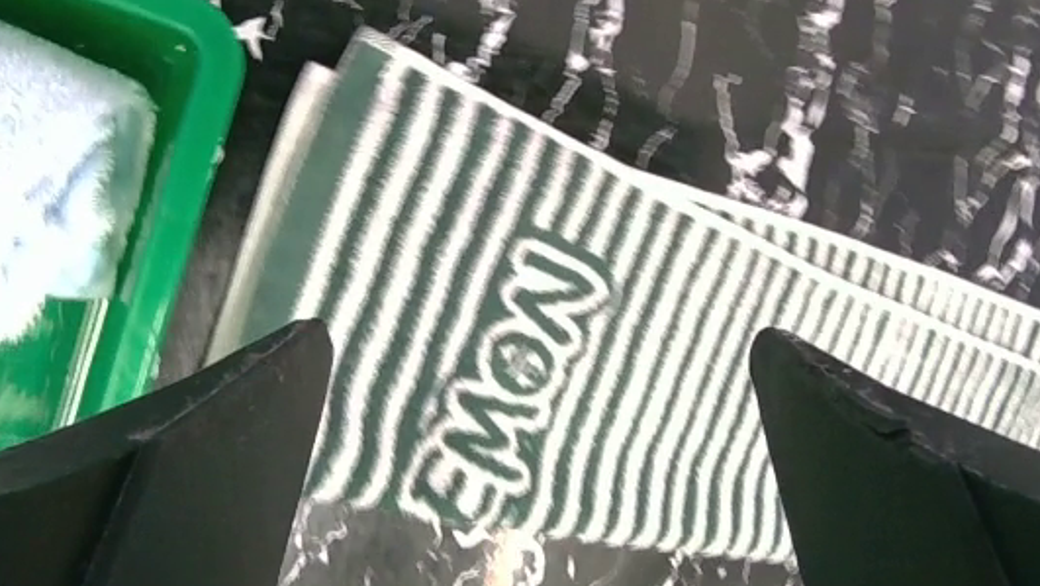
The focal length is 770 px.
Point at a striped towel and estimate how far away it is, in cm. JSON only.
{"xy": [543, 312], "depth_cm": 34.5}
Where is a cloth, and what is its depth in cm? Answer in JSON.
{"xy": [34, 136], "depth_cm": 19.4}
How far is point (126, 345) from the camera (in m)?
0.218
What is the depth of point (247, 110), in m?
0.278
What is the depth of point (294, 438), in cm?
12.9
